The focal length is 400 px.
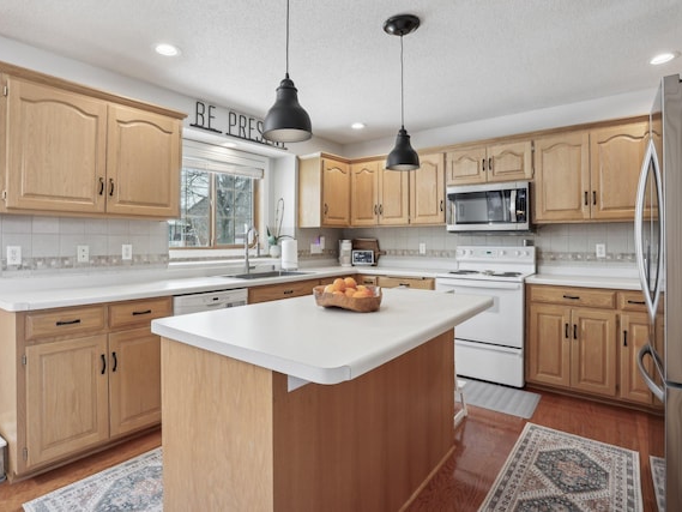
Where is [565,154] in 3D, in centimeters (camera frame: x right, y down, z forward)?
(184, -84, 330)

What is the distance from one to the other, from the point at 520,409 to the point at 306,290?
6.35 ft

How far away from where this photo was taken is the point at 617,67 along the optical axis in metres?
2.83

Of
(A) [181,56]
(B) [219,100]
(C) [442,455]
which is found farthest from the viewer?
(B) [219,100]

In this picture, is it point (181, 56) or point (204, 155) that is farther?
point (204, 155)

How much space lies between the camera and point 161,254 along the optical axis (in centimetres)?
314

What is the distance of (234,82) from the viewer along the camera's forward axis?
3.04m

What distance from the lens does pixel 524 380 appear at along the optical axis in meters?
3.28

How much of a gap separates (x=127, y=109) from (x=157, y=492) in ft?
7.37

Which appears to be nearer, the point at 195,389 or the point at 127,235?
the point at 195,389

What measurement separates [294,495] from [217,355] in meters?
0.48

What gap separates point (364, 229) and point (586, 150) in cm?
244

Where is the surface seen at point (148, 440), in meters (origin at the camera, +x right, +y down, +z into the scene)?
(-1.18, 1.13, 2.46)

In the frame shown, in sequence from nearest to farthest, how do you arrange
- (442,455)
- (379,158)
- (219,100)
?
(442,455) < (219,100) < (379,158)

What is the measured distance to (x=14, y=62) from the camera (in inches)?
94.6

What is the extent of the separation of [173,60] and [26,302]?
1740 millimetres

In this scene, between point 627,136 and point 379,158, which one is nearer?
point 627,136

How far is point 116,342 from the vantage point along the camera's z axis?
90.8 inches

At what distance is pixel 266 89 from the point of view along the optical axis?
10.5 feet

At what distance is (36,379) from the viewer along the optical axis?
2.02m

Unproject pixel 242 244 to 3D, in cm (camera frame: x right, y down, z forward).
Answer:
(-100, -12, 408)

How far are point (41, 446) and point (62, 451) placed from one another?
0.11m

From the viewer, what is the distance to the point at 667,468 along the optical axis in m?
1.47
